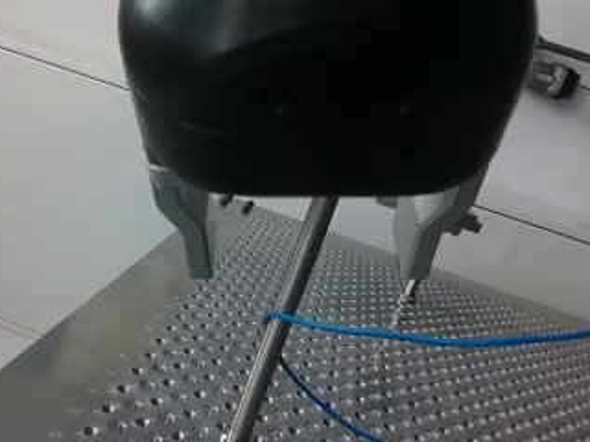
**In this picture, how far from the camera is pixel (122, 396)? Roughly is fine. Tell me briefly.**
Somewhere near 12in.

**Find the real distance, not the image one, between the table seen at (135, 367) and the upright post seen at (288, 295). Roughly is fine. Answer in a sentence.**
It's about 5in.

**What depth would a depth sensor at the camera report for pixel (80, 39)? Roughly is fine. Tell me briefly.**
Around 51in.

